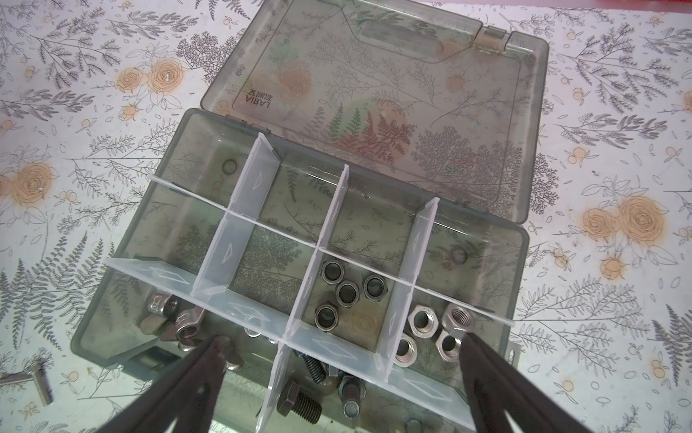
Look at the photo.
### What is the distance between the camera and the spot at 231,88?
24 cm.

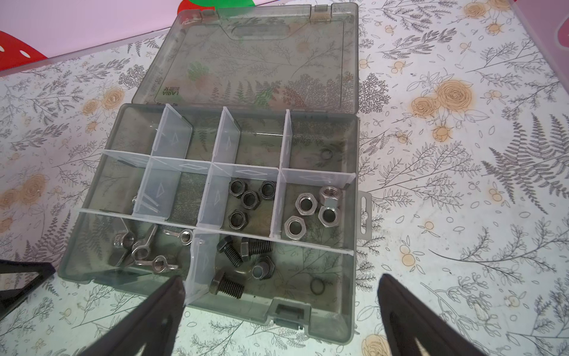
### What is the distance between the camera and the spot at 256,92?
30 cm.

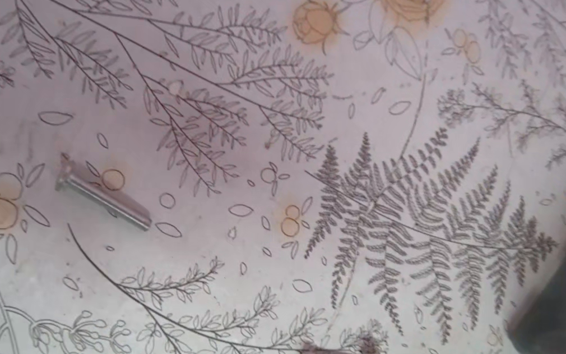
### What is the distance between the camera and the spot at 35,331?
13 cm.

